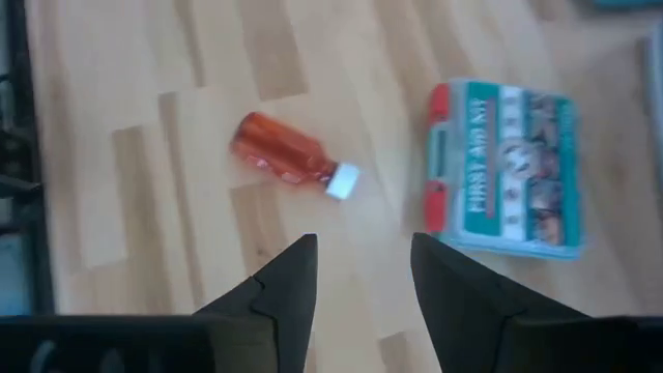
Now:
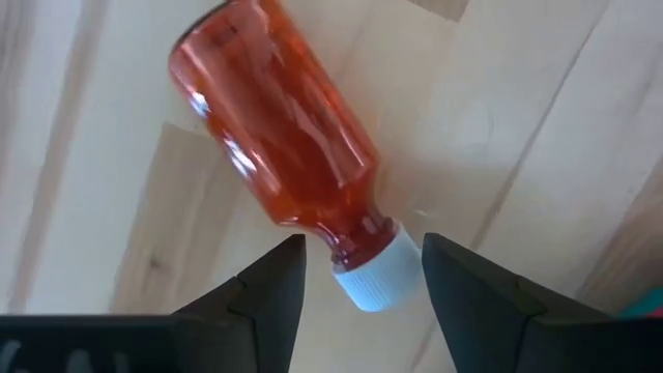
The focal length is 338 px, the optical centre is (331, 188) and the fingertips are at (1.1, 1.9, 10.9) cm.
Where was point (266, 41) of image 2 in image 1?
[258, 129]
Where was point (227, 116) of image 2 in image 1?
[267, 159]
